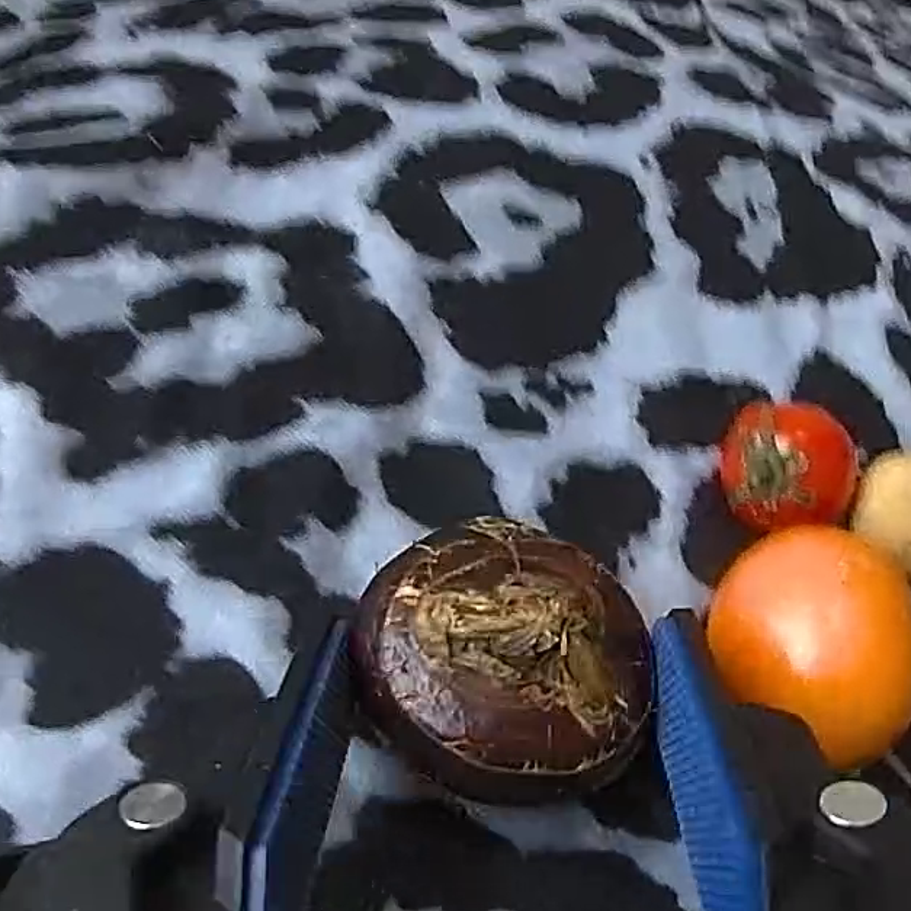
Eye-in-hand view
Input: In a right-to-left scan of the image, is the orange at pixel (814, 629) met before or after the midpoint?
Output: Before
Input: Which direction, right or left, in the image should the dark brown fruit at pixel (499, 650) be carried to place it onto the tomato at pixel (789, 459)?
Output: Right
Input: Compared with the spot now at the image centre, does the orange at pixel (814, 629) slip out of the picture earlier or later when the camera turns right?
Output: Later
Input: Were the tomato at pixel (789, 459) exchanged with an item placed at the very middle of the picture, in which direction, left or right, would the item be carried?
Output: Right
